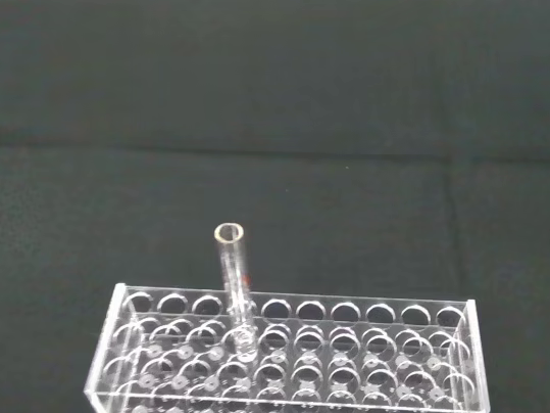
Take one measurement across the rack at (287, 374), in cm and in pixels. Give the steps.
True size ≈ 25.1 cm
Edges: (102, 326), (481, 345)
Apparent size = √((481 - 102)² + (345 - 326)²) = 379 px
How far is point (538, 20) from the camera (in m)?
0.78
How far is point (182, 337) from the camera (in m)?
0.47
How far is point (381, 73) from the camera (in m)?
0.71
